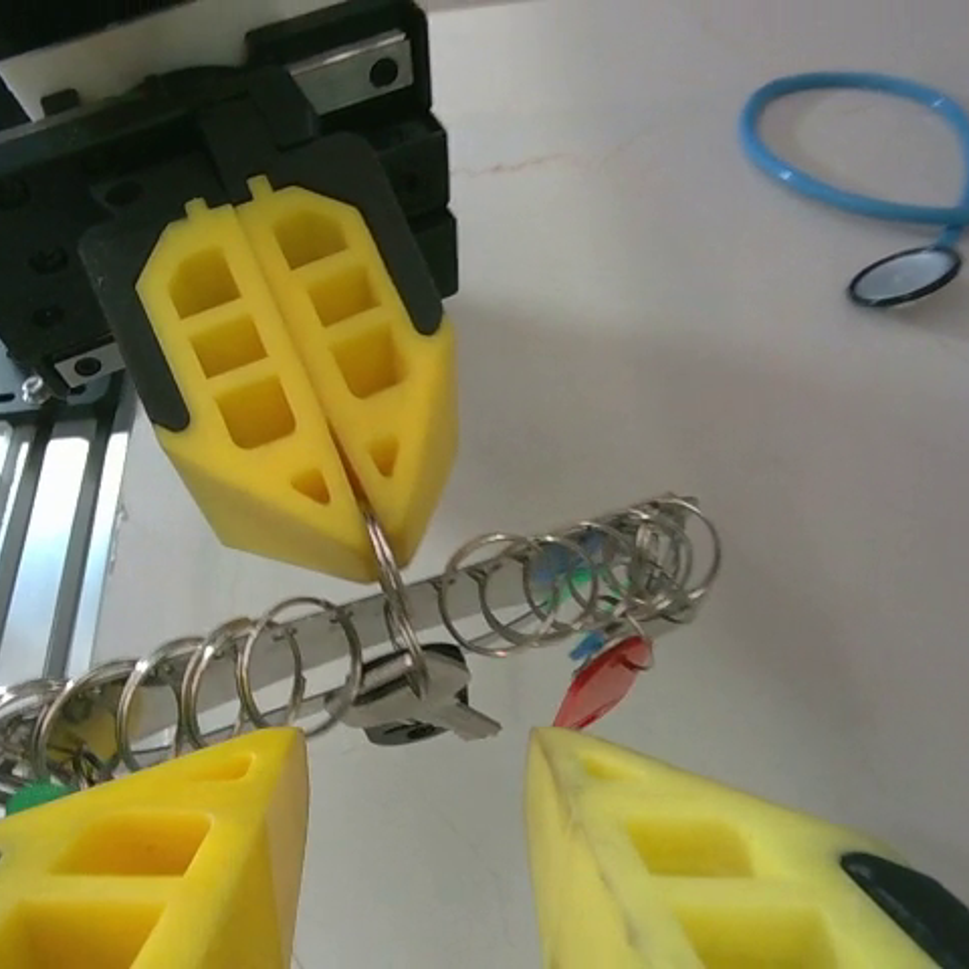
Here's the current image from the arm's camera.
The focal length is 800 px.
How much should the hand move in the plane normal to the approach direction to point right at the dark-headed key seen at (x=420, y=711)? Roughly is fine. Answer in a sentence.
To center the dark-headed key seen at (x=420, y=711) on the tool axis, the gripper moves 1 millimeter to the right and 21 millimeters down.
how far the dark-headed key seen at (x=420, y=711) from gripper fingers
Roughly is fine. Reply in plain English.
Straight-line range from the fingertips to the dark-headed key seen at (x=420, y=711): 38 millimeters.
